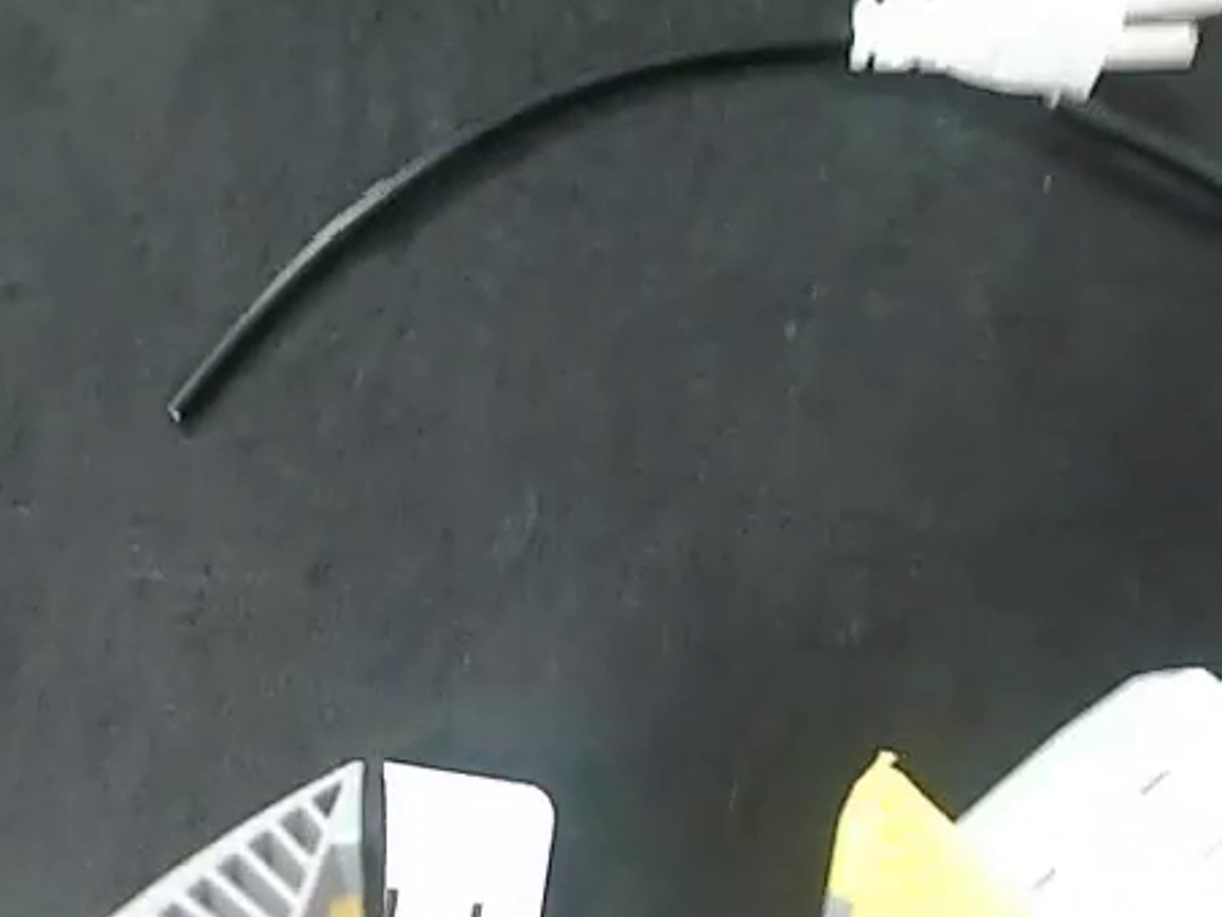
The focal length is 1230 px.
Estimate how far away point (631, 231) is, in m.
0.197
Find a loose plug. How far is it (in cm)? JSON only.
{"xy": [1039, 28], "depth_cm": 18.9}
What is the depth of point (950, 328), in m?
0.197
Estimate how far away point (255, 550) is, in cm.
19.2
